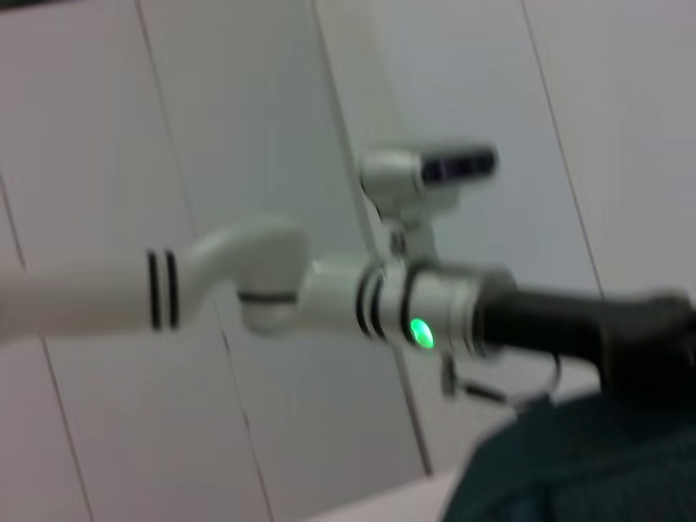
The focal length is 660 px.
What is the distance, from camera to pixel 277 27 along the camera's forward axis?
1.369 meters

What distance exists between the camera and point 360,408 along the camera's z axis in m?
1.448

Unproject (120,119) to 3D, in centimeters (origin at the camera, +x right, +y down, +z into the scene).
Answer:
(-46.8, -28.8, 132.0)

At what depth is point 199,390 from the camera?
139.2 centimetres

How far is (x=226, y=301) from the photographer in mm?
1382

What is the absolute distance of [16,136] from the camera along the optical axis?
4.231 feet

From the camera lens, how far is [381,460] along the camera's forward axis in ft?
4.815

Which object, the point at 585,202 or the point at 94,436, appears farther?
the point at 94,436

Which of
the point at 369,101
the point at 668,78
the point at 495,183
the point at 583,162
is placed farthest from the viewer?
the point at 369,101

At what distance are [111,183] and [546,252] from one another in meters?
0.902

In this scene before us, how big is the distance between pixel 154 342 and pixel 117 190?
316mm

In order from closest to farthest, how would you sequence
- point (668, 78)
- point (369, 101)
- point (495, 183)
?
point (668, 78)
point (495, 183)
point (369, 101)

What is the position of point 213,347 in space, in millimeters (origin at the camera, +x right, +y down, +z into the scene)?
(-298, 177, 1390)

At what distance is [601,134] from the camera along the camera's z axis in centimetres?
65.1

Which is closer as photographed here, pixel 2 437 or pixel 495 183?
pixel 495 183

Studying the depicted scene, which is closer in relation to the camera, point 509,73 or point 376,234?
point 509,73

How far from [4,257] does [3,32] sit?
43.6 centimetres

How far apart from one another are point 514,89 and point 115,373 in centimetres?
99.6

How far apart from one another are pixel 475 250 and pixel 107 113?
80.7cm

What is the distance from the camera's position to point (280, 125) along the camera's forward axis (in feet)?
4.516

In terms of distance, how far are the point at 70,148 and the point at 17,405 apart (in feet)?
1.751

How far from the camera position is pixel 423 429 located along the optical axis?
1.452m

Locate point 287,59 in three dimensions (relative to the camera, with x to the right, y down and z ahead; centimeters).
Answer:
(-14.0, -42.5, 137.5)
